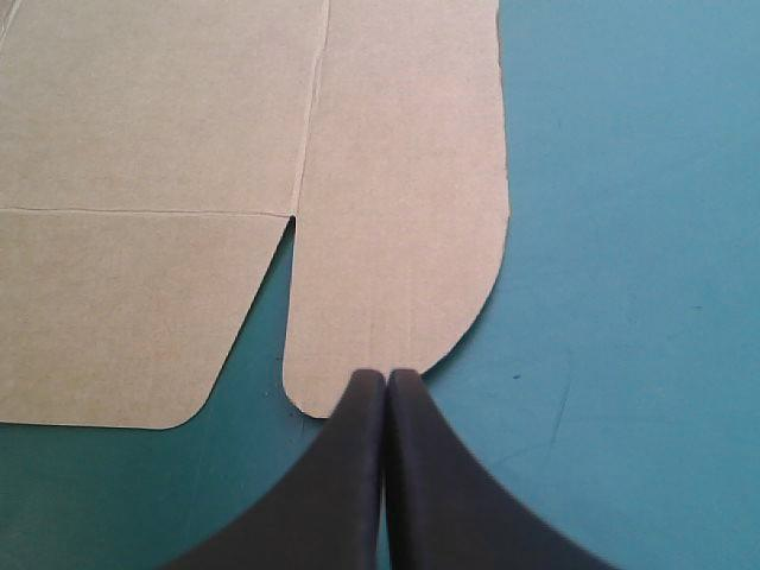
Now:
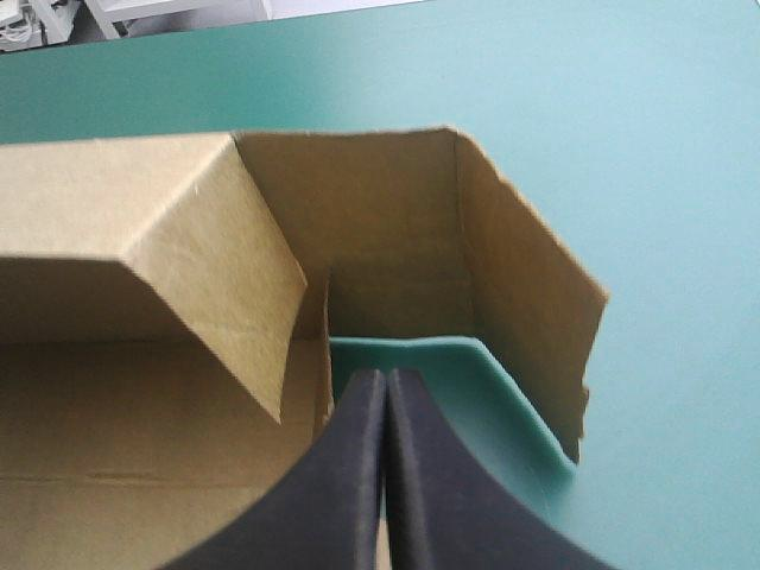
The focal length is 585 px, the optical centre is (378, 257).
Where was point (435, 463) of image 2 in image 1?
on the gripper
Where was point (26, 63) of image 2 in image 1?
out of view
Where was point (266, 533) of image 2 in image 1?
on the gripper
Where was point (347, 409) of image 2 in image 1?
on the gripper
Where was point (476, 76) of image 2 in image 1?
out of view
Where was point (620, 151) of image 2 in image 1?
out of view
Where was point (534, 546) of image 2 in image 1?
on the gripper
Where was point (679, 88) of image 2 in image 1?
out of view
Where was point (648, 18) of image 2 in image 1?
out of view
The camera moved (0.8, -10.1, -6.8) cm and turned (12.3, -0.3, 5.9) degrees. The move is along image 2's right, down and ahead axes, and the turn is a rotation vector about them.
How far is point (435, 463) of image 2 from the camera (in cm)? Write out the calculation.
Match in image 1: it moves with the camera, so can't triangulate
Depth ≈ 8.3 cm
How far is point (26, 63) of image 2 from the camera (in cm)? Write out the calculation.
Match in image 1: out of view, so can't triangulate
Depth ≈ 65.3 cm
